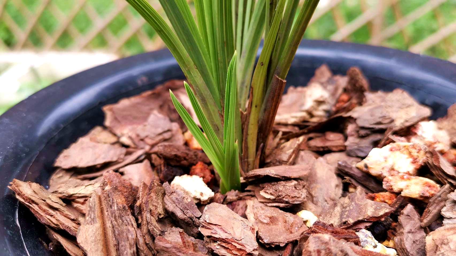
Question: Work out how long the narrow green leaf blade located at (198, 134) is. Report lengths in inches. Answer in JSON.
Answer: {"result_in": 1.9}

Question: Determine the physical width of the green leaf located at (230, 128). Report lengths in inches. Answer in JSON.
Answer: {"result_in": 0.3}

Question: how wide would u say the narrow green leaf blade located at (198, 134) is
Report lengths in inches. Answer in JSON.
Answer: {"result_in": 0.2}

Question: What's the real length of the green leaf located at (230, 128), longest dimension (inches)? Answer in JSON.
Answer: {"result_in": 2.6}

